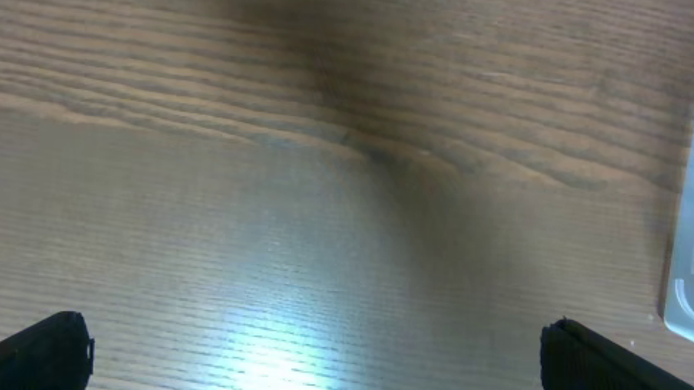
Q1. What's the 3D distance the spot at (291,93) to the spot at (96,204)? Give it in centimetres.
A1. 14.8 centimetres.

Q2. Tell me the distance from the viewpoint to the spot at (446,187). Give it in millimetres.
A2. 321 millimetres.

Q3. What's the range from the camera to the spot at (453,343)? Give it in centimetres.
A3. 32.2 centimetres.

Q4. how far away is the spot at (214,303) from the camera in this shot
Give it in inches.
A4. 12.0 inches.

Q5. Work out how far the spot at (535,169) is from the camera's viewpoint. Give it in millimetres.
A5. 328 millimetres.

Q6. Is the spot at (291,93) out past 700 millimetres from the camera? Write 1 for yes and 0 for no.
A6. 0

